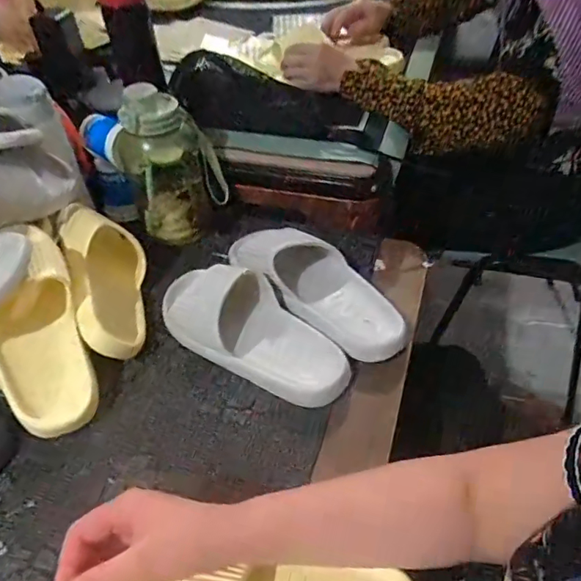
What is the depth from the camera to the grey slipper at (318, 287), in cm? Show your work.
Edges: (253, 232), (401, 351)
Real span across the view ≈ 24.4 cm
Span in pixels = √((401 - 253)² + (351 - 232)²) = 190 px
Focal length ≈ 510 px
Distance from the camera = focal length × real span / span in pixels = 510 × 24.4 / 190 = 65.5 cm
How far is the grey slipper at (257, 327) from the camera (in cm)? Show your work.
Edges: (170, 284), (350, 379)
Real span across the view ≈ 24.0 cm
Span in pixels = √((350 - 170)² + (379 - 284)²) = 204 px
Distance from the camera = focal length × real span / span in pixels = 510 × 24.0 / 204 = 60.0 cm
